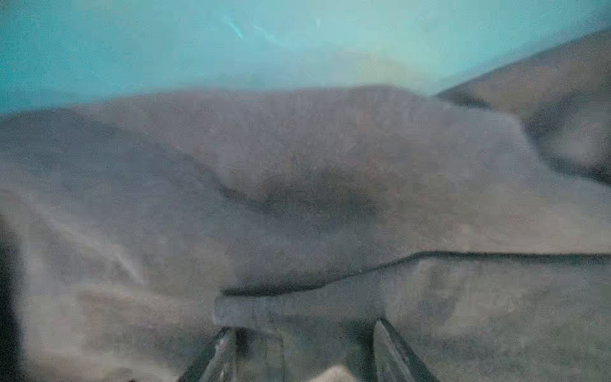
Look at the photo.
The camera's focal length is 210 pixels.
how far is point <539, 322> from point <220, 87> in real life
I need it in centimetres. 16.9
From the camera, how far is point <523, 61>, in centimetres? 8.8
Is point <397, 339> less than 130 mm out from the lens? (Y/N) Y
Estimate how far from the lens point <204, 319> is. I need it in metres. 0.088
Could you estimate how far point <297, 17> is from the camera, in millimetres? 98
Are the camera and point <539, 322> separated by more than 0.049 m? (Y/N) Y
